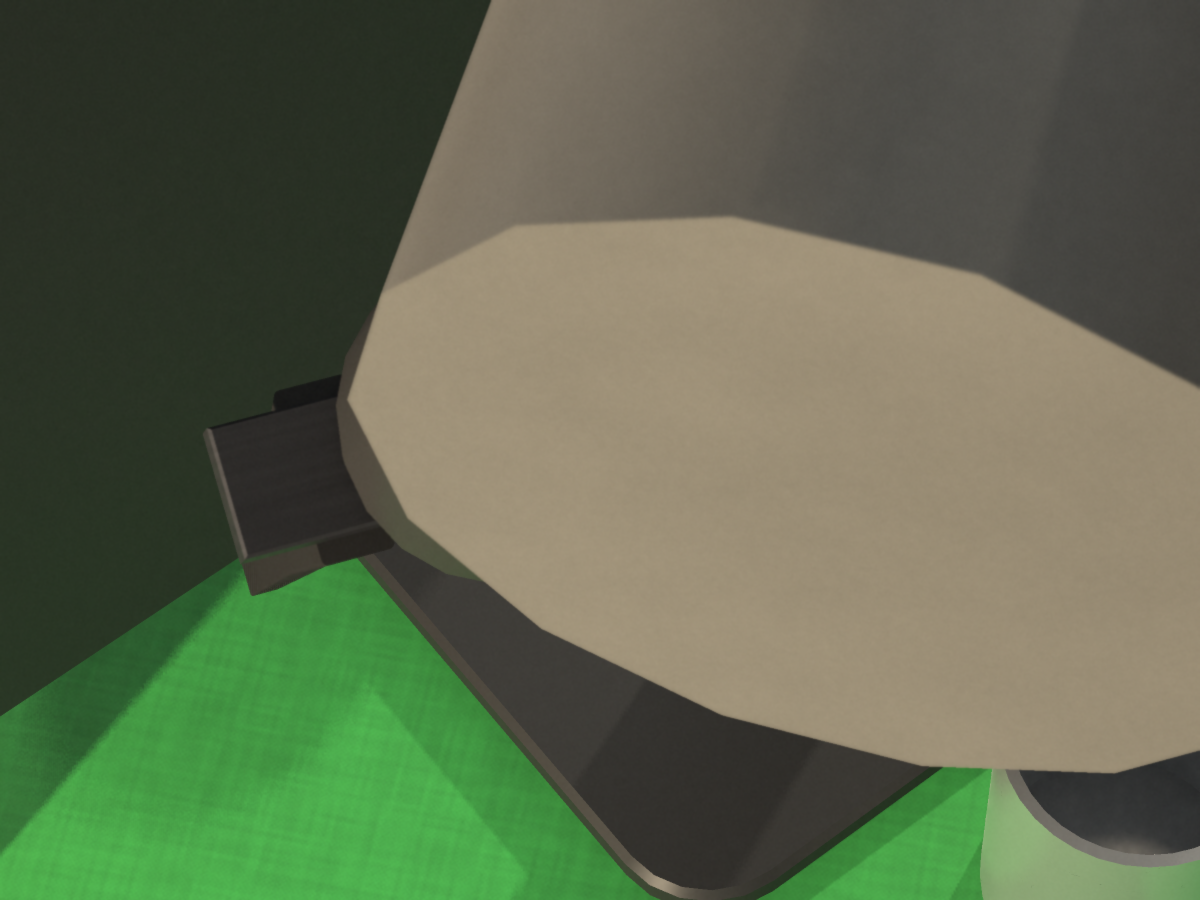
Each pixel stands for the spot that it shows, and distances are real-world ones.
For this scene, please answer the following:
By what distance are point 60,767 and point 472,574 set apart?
430 mm

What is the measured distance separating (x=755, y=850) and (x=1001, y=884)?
0.06 meters

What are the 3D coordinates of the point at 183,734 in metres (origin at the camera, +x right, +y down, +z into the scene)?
(-0.104, 0.071, 1.014)

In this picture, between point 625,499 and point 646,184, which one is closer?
point 646,184

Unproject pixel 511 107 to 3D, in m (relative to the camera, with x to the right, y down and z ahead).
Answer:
(-0.009, -0.034, 0.401)

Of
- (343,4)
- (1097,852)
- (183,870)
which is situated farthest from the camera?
(183,870)

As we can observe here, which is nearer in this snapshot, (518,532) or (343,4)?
(518,532)

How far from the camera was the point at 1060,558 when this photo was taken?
0.41 meters

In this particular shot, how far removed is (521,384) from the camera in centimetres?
41.0

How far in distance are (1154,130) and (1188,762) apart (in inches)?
24.42

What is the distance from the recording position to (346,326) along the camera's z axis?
82.8 cm

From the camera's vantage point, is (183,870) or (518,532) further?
(183,870)

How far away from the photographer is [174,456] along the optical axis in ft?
2.69

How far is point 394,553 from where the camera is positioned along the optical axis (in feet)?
3.37

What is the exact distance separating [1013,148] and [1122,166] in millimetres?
12

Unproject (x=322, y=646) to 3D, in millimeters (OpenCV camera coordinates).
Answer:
(-70, 50, 1026)

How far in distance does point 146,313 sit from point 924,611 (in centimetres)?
37.2

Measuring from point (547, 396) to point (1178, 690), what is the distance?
7.4 cm

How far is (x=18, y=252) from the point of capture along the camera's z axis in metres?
0.73

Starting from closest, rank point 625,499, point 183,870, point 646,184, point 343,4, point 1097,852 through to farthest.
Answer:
1. point 646,184
2. point 625,499
3. point 343,4
4. point 1097,852
5. point 183,870

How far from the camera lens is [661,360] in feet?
1.31

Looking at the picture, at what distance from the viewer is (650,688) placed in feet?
3.30

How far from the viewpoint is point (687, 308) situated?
0.39 metres
